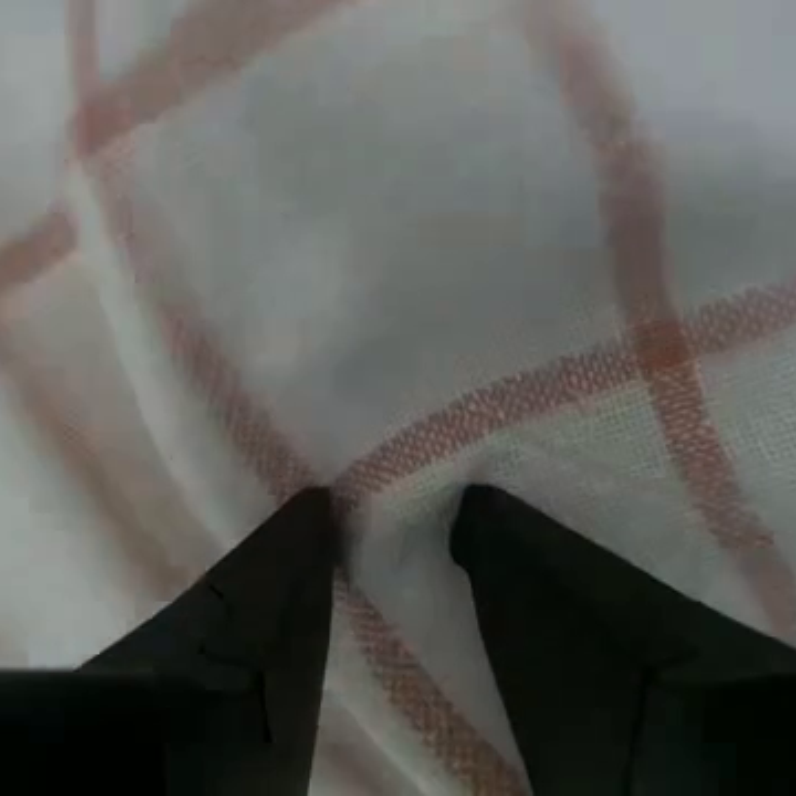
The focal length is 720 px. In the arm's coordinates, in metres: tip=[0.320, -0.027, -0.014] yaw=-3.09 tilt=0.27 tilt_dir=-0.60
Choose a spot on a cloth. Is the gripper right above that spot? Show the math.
Cloth: at (129, 264)
Where the gripper would land: (414, 522)
Offset right in the image ≈ -0.042 m
Offset up in the image ≈ 0.038 m
Image right, in the arm's axes = (cos(yaw), sin(yaw)) = (cos(-3.09), sin(-3.09)) = (-0.999, -0.052)
Image up, in the arm's axes = (-sin(yaw), cos(yaw)) = (0.052, -0.999)
Move = offset right · image right + offset up · image up = -0.042 · (-0.999, -0.052) + 0.038 · (0.052, -0.999) = (0.044, -0.036) m
New position = tip + move = (0.320, -0.027) + (0.044, -0.036) = (0.364, -0.063) m
Length of the move = √(0.044² + (-0.036)²) = 0.057 m
Lined up (within 0.02 m)? 0.057 ≥ 0.02, so no
